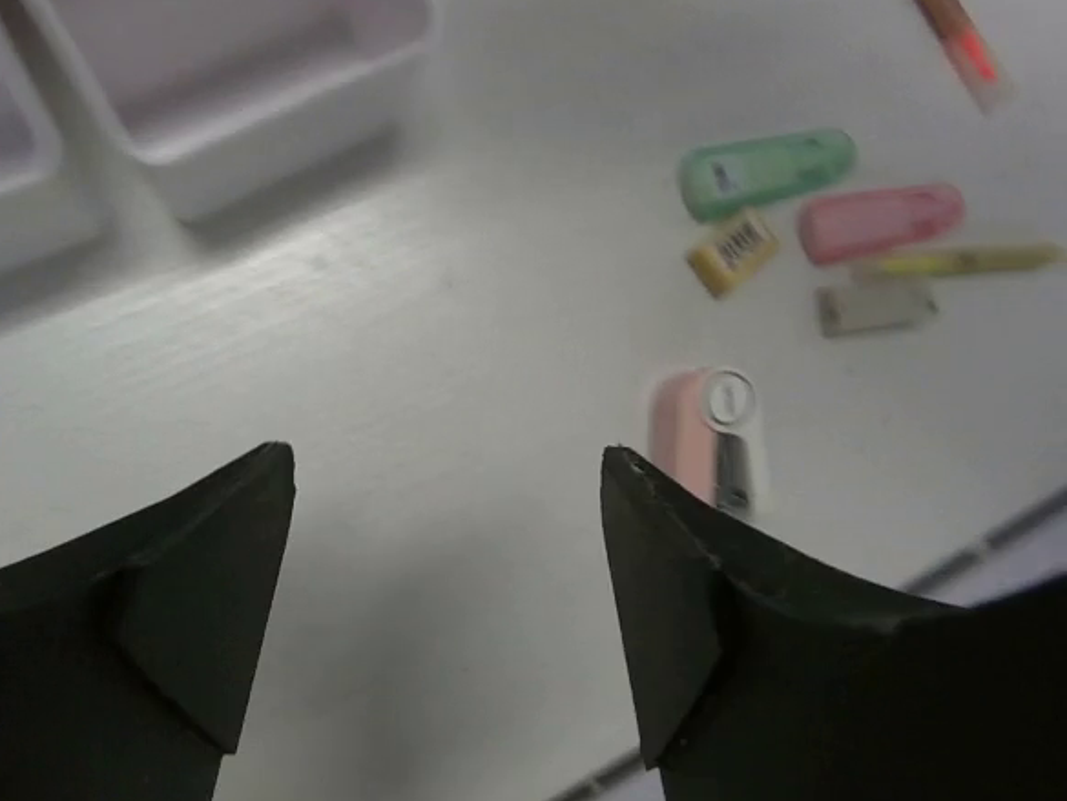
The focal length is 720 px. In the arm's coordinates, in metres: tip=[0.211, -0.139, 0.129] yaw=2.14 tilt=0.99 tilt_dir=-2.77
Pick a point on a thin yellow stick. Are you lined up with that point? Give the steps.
Thin yellow stick: at (958, 263)
Spot straight below the gripper: (365, 450)
Error right in the picture ≈ 0.269 m
Error up in the picture ≈ 0.084 m
Picture right, in the arm's axes = (cos(yaw), sin(yaw)) = (cos(2.14), sin(2.14)) = (-0.539, 0.842)
Picture up, in the arm's axes = (-sin(yaw), cos(yaw)) = (-0.842, -0.539)
Move = error right × picture right + error up × picture up = 0.269 × (-0.539, 0.842) + 0.084 × (-0.842, -0.539) = (-0.216, 0.181) m
Target = tip + move = (0.211, -0.139) + (-0.216, 0.181) = (-0.005, 0.042) m
Length of the move = √((-0.216)² + 0.181²) = 0.282 m
Lined up (within 0.02 m)? 0.282 ≥ 0.02, so no
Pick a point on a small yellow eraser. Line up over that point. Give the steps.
Small yellow eraser: at (734, 252)
Spot straight below the gripper: (365, 450)
Error right in the picture ≈ 0.147 m
Error up in the picture ≈ 0.079 m
Picture right, in the arm's axes = (cos(yaw), sin(yaw)) = (cos(2.14), sin(2.14)) = (-0.539, 0.842)
Picture up, in the arm's axes = (-sin(yaw), cos(yaw)) = (-0.842, -0.539)
Move = error right × picture right + error up × picture up = 0.147 × (-0.539, 0.842) + 0.079 × (-0.842, -0.539) = (-0.146, 0.081) m
Target = tip + move = (0.211, -0.139) + (-0.146, 0.081) = (0.065, -0.058) m
Length of the move = √((-0.146)² + 0.081²) = 0.167 m
Lined up before moving (within 0.02 m)? 0.167 ≥ 0.02, so no
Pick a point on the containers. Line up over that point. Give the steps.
Containers: at (230, 64)
Spot straight below the gripper: (365, 450)
Error right in the picture ≈ -0.051 m
Error up in the picture ≈ 0.136 m
Picture right, in the arm's axes = (cos(yaw), sin(yaw)) = (cos(2.14), sin(2.14)) = (-0.539, 0.842)
Picture up, in the arm's axes = (-sin(yaw), cos(yaw)) = (-0.842, -0.539)
Move = error right × picture right + error up × picture up = -0.051 × (-0.539, 0.842) + 0.136 × (-0.842, -0.539) = (-0.087, -0.116) m
Target = tip + move = (0.211, -0.139) + (-0.087, -0.116) = (0.124, -0.255) m
Length of the move = √((-0.087)² + (-0.116)²) = 0.145 m
Lined up before moving (within 0.02 m)? 0.145 ≥ 0.02, so no
